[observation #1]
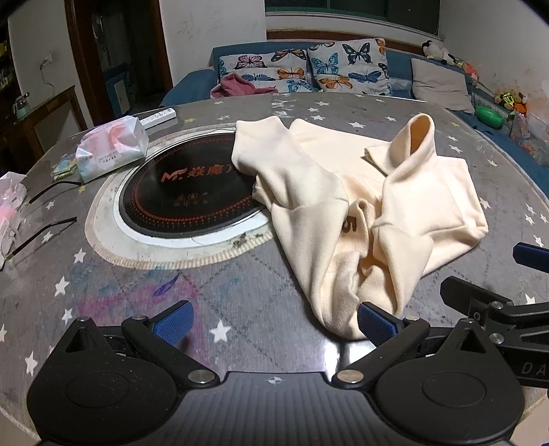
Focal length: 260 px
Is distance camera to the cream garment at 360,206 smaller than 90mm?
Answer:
No.
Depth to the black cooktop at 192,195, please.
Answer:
About 291mm.
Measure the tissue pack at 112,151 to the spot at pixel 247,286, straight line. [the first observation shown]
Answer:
About 314mm.
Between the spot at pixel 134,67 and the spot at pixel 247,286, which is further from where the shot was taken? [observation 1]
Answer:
The spot at pixel 134,67.
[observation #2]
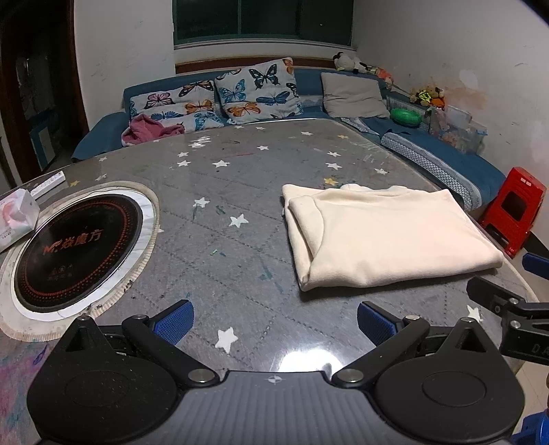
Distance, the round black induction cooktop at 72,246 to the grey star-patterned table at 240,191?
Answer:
About 259mm.
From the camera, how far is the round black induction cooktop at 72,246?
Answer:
About 271mm.
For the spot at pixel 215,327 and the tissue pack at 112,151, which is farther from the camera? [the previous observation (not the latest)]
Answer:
The tissue pack at 112,151.
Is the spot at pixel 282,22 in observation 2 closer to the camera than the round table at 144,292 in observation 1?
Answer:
No.
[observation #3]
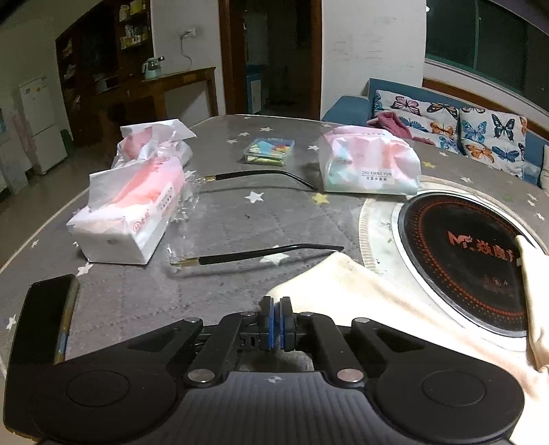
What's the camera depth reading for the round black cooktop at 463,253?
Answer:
About 220mm.
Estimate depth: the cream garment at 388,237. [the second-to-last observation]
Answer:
About 251mm.
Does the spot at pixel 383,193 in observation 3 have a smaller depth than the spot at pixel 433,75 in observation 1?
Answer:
Yes.
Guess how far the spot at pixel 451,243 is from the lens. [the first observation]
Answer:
About 205mm.
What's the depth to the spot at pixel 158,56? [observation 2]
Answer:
About 1383mm.
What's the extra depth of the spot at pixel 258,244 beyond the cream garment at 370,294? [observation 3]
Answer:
About 48mm.
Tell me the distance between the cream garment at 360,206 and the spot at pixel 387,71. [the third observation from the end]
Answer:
About 1969mm.
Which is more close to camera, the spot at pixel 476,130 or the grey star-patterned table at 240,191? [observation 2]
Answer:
The grey star-patterned table at 240,191.
